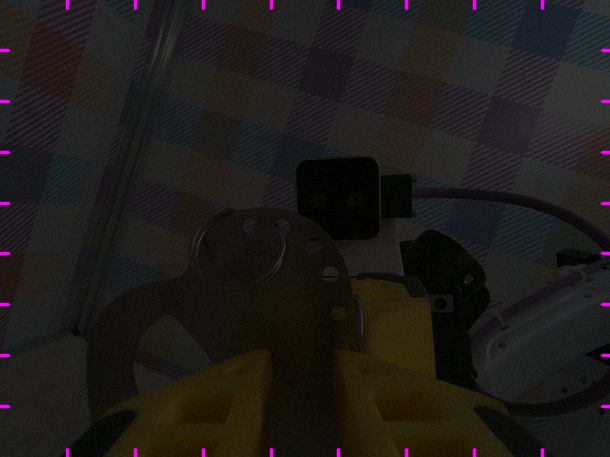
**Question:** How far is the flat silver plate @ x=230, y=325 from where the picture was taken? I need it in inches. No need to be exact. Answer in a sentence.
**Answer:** Along the camera's viewing axis, the flat silver plate @ x=230, y=325 is 4 inches out.

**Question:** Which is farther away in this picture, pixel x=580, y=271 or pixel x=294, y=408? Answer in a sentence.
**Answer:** Ranking pixel x=580, y=271 and pixel x=294, y=408 by depth, the farther comes out as pixel x=580, y=271.

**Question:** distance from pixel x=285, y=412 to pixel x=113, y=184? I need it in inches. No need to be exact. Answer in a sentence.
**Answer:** The distance of pixel x=285, y=412 from pixel x=113, y=184 is about 31 inches.

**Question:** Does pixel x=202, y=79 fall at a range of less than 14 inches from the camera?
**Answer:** No.

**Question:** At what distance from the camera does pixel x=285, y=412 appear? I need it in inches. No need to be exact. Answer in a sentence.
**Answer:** From where the picture was taken, pixel x=285, y=412 is about 4 inches away.

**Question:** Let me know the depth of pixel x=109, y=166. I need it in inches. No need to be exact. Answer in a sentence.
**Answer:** From the look of it, pixel x=109, y=166 is 30 inches from the camera.

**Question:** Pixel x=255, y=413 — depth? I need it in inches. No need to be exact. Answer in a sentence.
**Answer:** The camera depth at pixel x=255, y=413 is 3 inches.

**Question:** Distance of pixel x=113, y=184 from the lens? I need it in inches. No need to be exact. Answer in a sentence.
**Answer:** Pixel x=113, y=184 lies at roughly 30 inches from the camera.

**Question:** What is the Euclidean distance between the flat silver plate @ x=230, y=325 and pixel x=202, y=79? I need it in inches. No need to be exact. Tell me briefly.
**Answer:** Straight-line distance, the flat silver plate @ x=230, y=325 to pixel x=202, y=79: 30 inches.

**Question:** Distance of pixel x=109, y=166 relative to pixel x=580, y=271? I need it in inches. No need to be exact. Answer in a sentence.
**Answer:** The Euclidean distance from pixel x=580, y=271 to pixel x=109, y=166 measures 31 inches.

